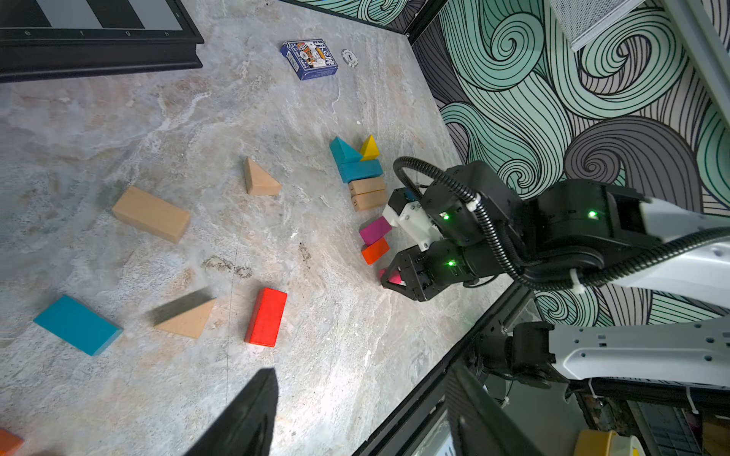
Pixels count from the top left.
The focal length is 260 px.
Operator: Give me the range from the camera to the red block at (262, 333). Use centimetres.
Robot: 28.7cm
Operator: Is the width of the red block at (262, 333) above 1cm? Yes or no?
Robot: yes
